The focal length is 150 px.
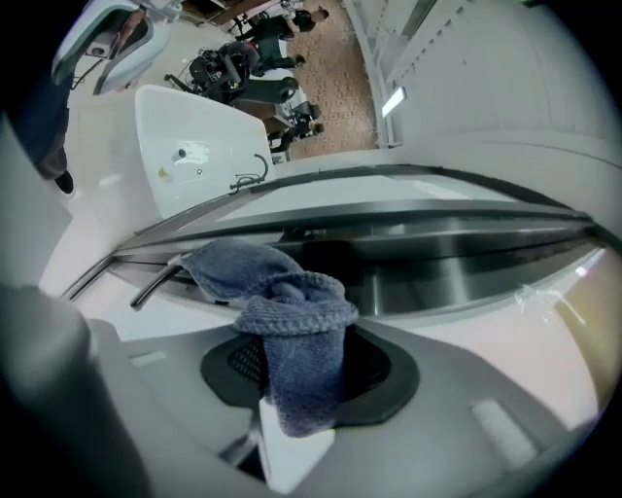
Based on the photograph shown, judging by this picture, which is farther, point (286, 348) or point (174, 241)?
point (174, 241)

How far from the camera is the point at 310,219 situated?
21.2 cm

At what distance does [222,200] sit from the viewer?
119.7 cm

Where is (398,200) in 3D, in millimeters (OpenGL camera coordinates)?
(148, 73, -221)

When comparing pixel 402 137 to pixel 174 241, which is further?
pixel 402 137

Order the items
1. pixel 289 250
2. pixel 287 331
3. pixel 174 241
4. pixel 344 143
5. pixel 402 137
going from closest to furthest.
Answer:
1. pixel 287 331
2. pixel 289 250
3. pixel 174 241
4. pixel 402 137
5. pixel 344 143

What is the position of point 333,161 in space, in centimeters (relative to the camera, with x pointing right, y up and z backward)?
(37.3, 136.1, -223.9)

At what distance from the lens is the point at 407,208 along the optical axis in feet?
0.61

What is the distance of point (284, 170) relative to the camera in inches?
92.77

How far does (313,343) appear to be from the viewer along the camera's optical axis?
0.07 m

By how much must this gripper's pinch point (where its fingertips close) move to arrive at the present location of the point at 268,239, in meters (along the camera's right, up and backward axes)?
(-0.053, 0.059, -0.096)

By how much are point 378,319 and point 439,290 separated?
0.227 feet

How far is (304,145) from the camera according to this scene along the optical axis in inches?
128.21

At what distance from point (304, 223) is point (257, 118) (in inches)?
70.61

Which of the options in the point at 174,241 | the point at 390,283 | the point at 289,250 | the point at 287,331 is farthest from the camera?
the point at 174,241

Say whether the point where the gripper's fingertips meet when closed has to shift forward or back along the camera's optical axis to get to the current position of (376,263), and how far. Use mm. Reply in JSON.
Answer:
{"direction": "forward", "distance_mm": 57}

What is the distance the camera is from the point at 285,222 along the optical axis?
0.727 feet

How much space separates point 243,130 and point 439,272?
5.904 ft

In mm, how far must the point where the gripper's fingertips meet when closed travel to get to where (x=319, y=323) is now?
43

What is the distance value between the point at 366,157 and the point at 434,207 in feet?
8.38

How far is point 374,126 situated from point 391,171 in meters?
2.43

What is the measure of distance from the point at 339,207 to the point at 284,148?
2.64m

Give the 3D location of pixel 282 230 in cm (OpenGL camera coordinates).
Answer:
(-4.5, 2.1, -22.2)

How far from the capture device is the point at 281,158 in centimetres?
307.9

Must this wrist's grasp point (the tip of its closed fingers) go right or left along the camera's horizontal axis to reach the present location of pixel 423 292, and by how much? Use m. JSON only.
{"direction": "right", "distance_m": 0.114}

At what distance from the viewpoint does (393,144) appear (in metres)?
2.71

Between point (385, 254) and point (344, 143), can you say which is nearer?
point (385, 254)
